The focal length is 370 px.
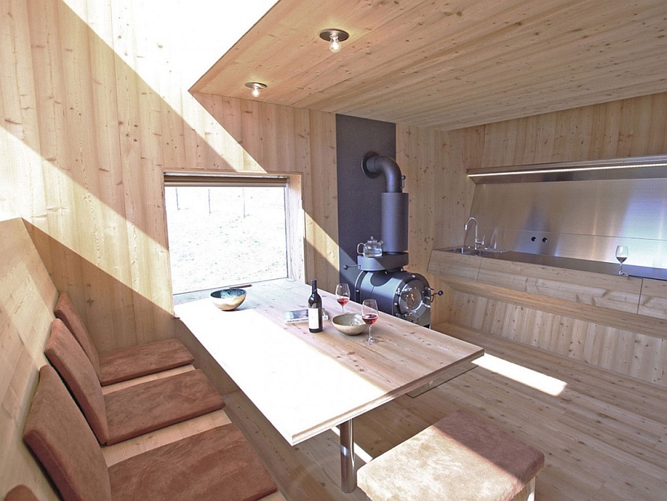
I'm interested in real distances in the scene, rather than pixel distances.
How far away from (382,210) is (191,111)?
71.2 inches

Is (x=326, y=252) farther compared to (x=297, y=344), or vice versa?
(x=326, y=252)

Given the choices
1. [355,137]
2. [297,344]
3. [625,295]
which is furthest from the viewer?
[355,137]

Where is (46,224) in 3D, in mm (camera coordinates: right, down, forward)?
(-1728, -156, 2250)

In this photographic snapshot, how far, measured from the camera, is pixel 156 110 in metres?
2.55

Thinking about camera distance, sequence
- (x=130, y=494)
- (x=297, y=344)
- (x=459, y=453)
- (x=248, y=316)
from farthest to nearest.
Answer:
1. (x=248, y=316)
2. (x=297, y=344)
3. (x=459, y=453)
4. (x=130, y=494)

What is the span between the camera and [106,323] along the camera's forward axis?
2.51 meters

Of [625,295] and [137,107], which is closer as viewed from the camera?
[137,107]

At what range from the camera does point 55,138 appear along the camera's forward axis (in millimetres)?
2240

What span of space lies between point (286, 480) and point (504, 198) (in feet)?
12.2

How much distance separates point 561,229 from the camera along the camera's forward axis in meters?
3.87

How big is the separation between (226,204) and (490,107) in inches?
98.1

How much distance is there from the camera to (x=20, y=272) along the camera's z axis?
1.64 meters

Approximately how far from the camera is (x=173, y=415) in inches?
69.4

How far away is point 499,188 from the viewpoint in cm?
444

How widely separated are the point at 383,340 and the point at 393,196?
183cm

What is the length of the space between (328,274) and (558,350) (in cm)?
243

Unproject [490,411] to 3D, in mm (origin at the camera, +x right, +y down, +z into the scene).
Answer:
(1146, 1176, 2734)

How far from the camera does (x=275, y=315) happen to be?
7.63ft

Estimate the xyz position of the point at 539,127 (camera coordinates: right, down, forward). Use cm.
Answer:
(221, -132, 401)

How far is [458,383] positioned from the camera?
3156 mm

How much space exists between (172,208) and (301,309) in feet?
4.41

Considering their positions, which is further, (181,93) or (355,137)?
(355,137)
